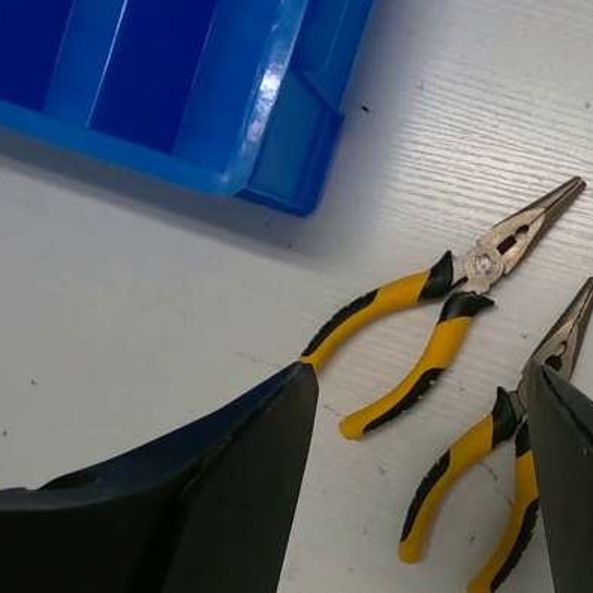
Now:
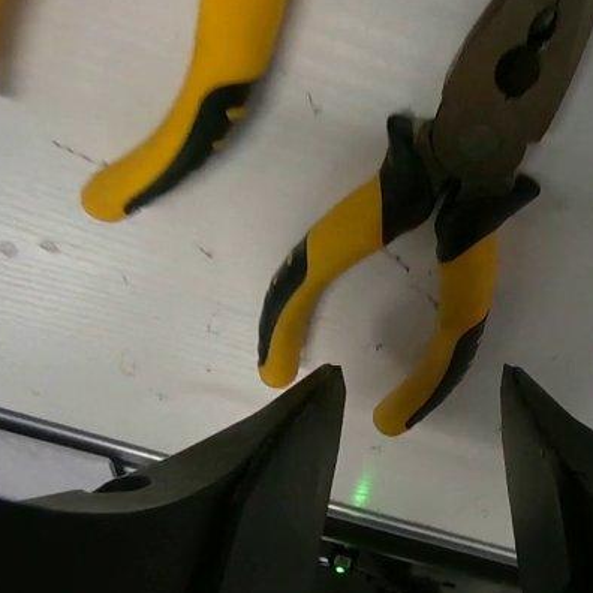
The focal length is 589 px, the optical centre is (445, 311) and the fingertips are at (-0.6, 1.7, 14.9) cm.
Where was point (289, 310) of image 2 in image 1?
[433, 493]
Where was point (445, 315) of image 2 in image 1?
[518, 495]
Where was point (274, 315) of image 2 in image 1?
[423, 497]
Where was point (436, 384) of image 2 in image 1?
[512, 544]
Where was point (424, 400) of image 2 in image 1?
[504, 561]
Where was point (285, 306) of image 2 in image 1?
[431, 490]
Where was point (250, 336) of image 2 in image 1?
[392, 532]
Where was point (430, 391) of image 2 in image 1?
[508, 552]
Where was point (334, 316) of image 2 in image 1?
[447, 517]
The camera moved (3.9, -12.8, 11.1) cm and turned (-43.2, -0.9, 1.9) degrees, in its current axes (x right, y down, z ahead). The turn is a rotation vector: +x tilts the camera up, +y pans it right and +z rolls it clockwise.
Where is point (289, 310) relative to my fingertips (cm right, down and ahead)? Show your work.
In image 1: (433, 493)
Lens distortion: small
Without the rotation = (433, 493) rotated by (43.2, 0.9, -1.9) degrees = (441, 24)
Disparity in y = 24 − 310 = -286 px
Pixels from centre = 24 − 311 = -287 px
Depth = (focal length × move down − pixels from centre × move ahead) ÷ disparity = (589 × (-12.8) − (-287) × 11.1) ÷ (-286) = (-7539.2 − (-3185.7)) ÷ (-286) = -4353.5 ÷ (-286) = 15.2 cm
Right of the camera = (x − centre x) × depth ÷ focal length = (289 − 445) × 15.2 ÷ 589 = -4.0 cm
Down from the camera = (y − centre y) × depth ÷ focal length = (310 − 311) × 15.2 ÷ 589 = 0.0 cm
Offset = (right, down, depth) − fingertips = (-4.0, 0.0, 15.2) − (-0.6, 1.7, 14.9) = (-3.4, -1.7, 0.3) cm
Is that point where the fingertips would close? maybe
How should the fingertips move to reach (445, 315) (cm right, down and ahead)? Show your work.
In image 1: (518, 495)
Lens distortion: small
Without the rotation = (518, 495) rotated by (43.2, 0.9, -1.9) degrees = (531, 23)
Disparity in y = 23 − 315 = -292 px
Pixels from centre = 23 − 311 = -288 px
Depth = (focal length × move down − pixels from centre × move ahead) ÷ disparity = (589 × (-12.8) − (-288) × 11.1) ÷ (-292) = (-7539.2 − (-3196.8)) ÷ (-292) = -4342.4 ÷ (-292) = 14.9 cm
Right of the camera = (x − centre x) × depth ÷ focal length = (445 − 445) × 14.9 ÷ 589 = 0.0 cm
Down from the camera = (y − centre y) × depth ÷ focal length = (315 − 311) × 14.9 ÷ 589 = 0.1 cm
Offset = (right, down, depth) − fingertips = (0.0, 0.1, 14.9) − (-0.6, 1.7, 14.9) = (0.6, -1.6, 0.0) cm
Is that point where the fingertips would close? maybe
